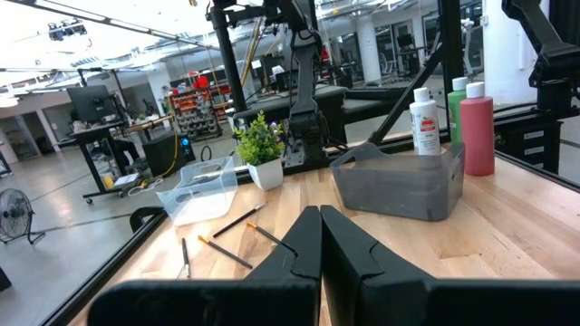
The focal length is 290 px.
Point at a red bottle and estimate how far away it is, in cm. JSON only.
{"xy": [476, 105], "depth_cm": 49.9}
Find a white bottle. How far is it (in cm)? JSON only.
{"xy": [423, 108], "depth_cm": 54.5}
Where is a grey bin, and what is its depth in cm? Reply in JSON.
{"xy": [408, 186], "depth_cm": 44.1}
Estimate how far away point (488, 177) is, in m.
0.521
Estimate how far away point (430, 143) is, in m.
0.562
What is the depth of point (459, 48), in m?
0.693
